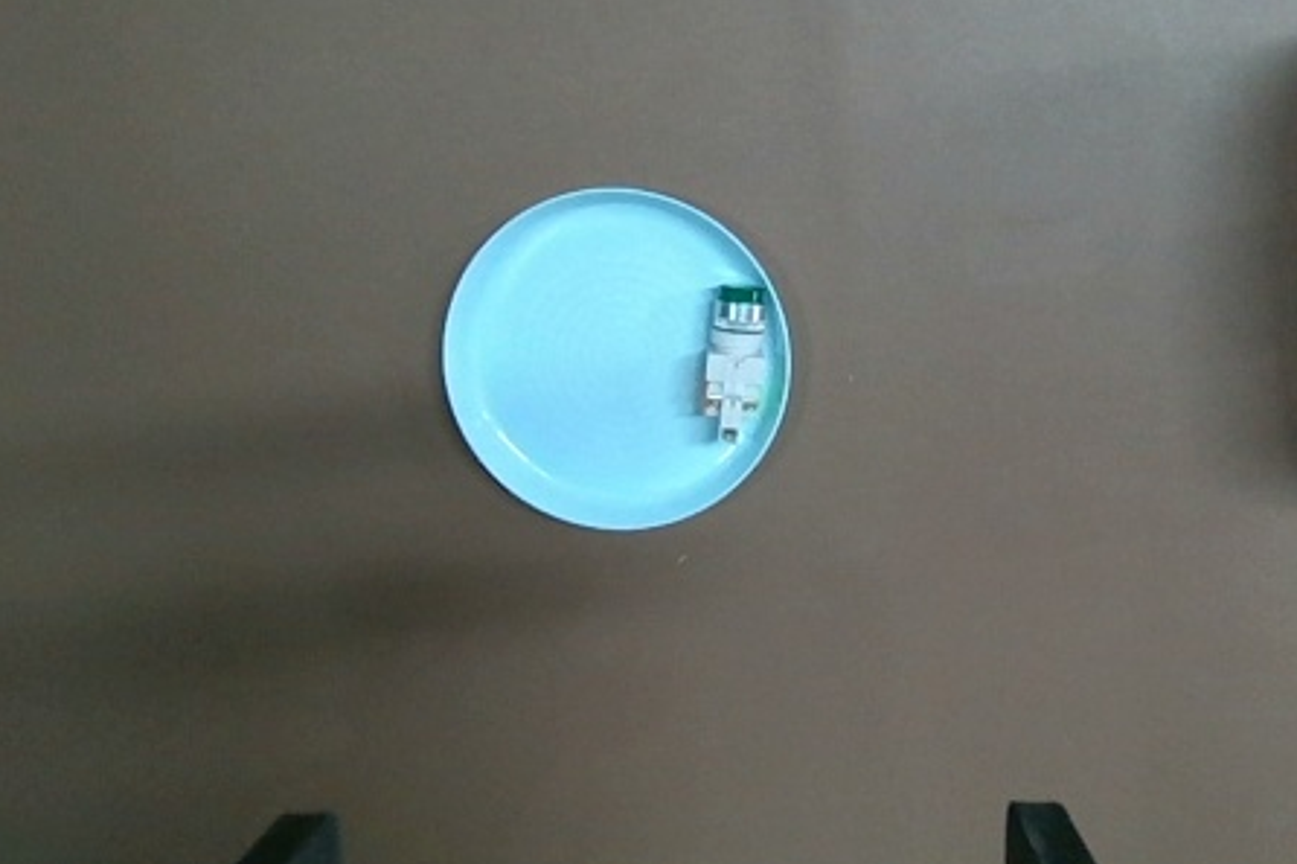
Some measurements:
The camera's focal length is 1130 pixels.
The plate at pixel column 577, row 324: how wide?
(1) 71 millimeters
(2) 301 millimeters
(3) 114 millimeters
(4) 186 millimeters
=> (4)
How much distance separates the camera from the plate at pixel column 577, row 324?
(1) 291 millimeters
(2) 139 millimeters
(3) 609 millimeters
(4) 1274 millimeters
=> (3)
